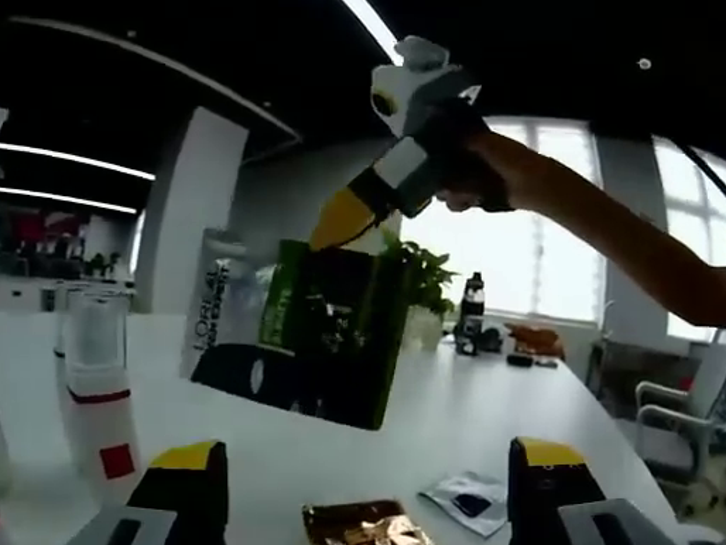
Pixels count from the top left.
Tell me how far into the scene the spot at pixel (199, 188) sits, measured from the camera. 2.44 m from the camera.
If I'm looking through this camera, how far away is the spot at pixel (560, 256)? Roughly 1.93 m from the viewpoint.
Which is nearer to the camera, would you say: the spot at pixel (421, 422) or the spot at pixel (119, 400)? the spot at pixel (119, 400)
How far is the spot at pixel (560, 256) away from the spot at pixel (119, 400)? Looks like 2.45 m.
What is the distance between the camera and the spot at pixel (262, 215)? 3.44 m, roughly.
